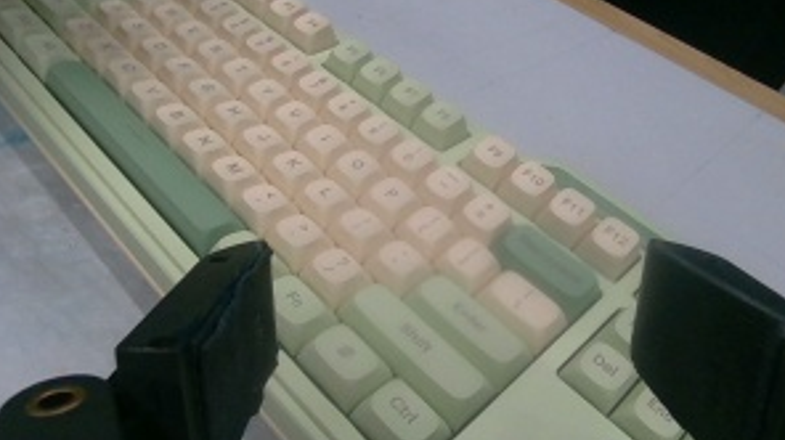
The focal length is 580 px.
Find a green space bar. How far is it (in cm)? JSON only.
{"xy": [181, 200], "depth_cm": 19.1}
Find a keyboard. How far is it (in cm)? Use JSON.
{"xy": [226, 123], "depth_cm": 22.1}
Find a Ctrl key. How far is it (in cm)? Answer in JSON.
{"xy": [401, 425], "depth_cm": 15.1}
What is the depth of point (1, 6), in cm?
24.9
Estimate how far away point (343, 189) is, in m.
0.207
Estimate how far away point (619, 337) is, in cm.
18.0
